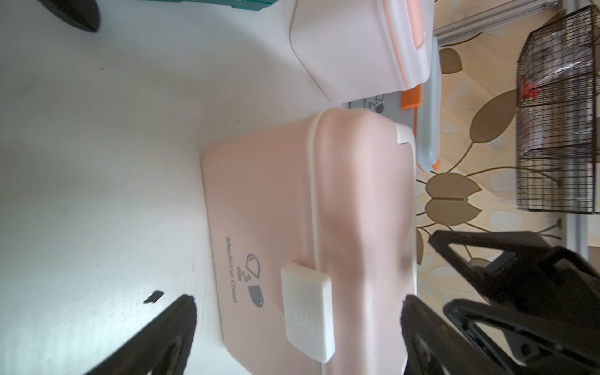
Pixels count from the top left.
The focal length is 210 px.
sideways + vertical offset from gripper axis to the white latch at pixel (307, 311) Shift 0.5 cm right and 3.1 cm down.
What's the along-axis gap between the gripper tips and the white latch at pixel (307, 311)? Looks like 1.8 cm.
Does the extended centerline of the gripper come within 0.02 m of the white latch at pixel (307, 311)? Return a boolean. False
